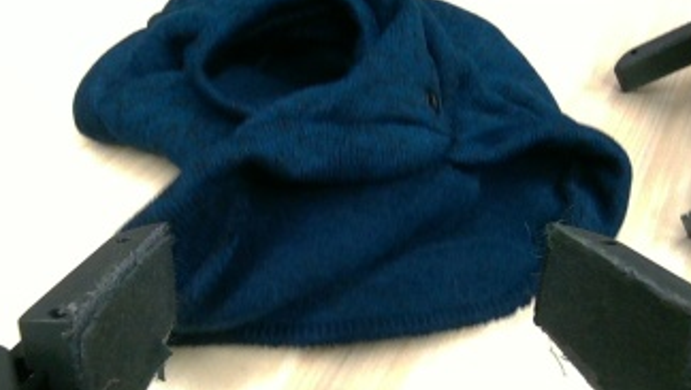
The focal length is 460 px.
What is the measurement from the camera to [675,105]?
10.93 inches

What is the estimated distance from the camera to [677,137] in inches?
10.39

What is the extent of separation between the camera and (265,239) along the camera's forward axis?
0.16 m

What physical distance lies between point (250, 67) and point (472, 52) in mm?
110

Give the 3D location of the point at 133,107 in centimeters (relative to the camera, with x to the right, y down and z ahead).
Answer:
(-9.4, -3.9, 20.0)

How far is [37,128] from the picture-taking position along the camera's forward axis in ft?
0.72

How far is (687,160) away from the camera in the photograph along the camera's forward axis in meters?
0.26

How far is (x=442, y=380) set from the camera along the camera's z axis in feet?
0.58

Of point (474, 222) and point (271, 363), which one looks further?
point (474, 222)

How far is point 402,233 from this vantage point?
0.579ft

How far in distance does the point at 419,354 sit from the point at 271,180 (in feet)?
0.29

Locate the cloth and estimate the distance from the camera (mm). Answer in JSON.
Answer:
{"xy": [344, 156], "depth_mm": 165}

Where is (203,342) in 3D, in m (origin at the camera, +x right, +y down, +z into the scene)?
(-0.055, 0.057, 0.172)

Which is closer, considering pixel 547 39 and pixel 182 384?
pixel 182 384

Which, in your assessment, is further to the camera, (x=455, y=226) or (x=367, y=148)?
(x=455, y=226)

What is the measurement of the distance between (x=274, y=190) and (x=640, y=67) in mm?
219

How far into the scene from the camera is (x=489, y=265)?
0.611ft

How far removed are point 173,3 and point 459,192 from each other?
17.6cm
